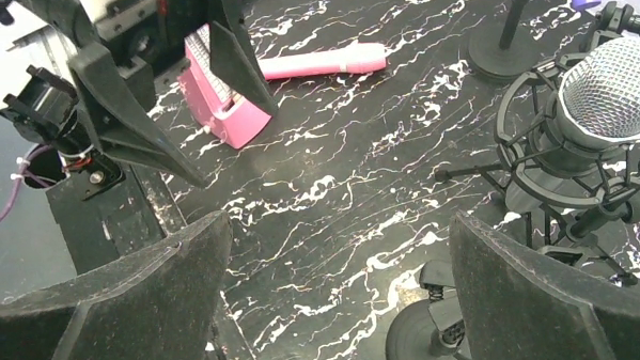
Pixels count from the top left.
Is it a move to the right to line the TCP up with the silver-grey microphone at (615,94)?
(1) No
(2) Yes
-> 2
At what distance from the camera does the silver-grey microphone at (615,94) appear?
(1) 8 cm
(2) 6 cm
(3) 13 cm
(4) 19 cm
-> 4
